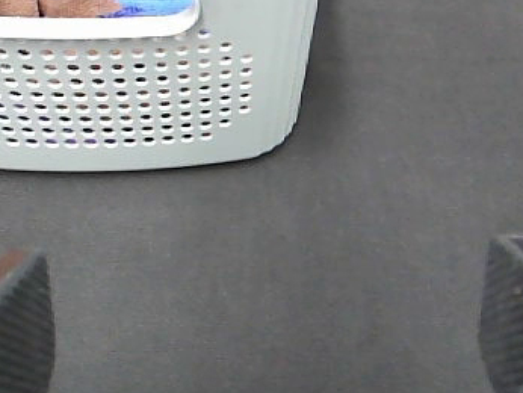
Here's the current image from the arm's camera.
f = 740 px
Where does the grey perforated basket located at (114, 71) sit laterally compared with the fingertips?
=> Roughly 68 mm to the left for the grey perforated basket located at (114, 71).
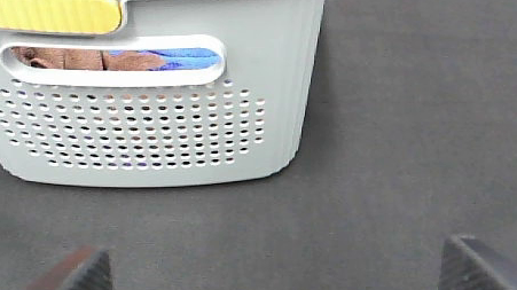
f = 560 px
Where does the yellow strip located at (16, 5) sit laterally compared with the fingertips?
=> Roughly 123 mm to the left for the yellow strip located at (16, 5).
